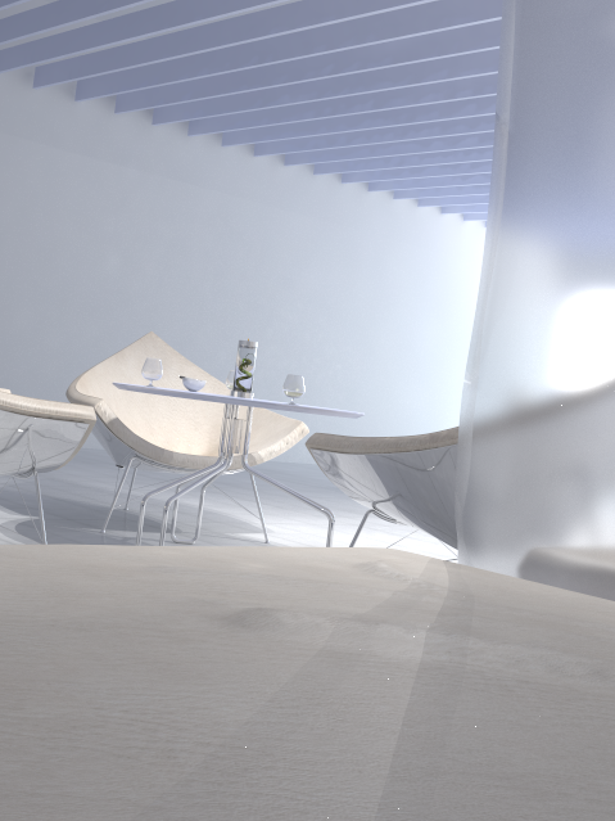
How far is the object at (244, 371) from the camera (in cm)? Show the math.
Edge pixels: (248, 340), (241, 397)
Physical size ~ 18.6 cm
Size in pixels = sqrt((248 - 241)**2 + (397 - 340)**2) = 57 px
Focal length ~ 1140 px
Distance from the camera = focal length * physical size / size in pixels = 1140 * 18.6 / 57 = 372.0 cm
